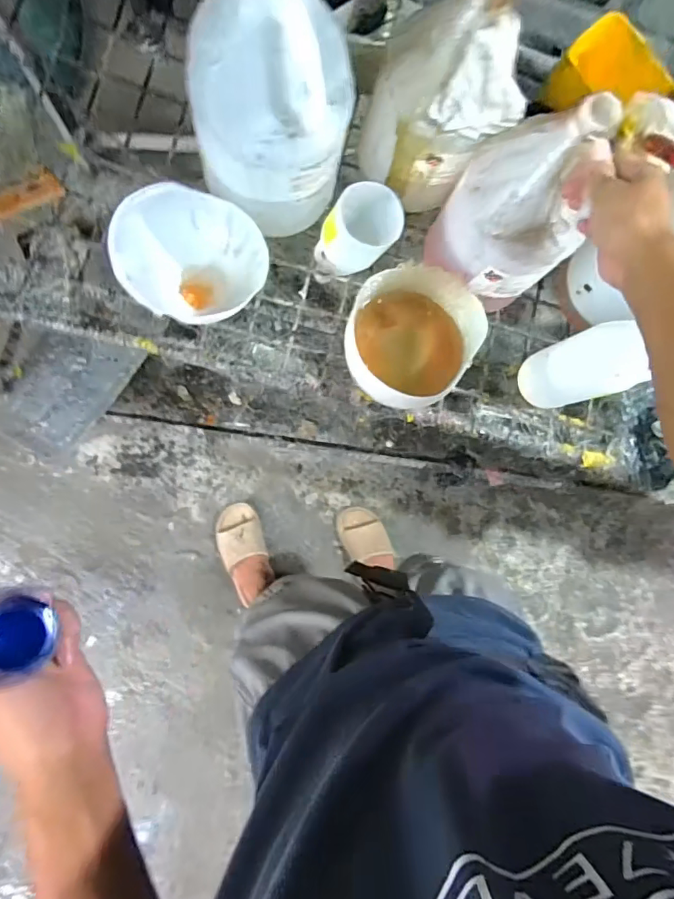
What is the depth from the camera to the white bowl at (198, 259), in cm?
60.5
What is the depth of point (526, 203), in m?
0.492
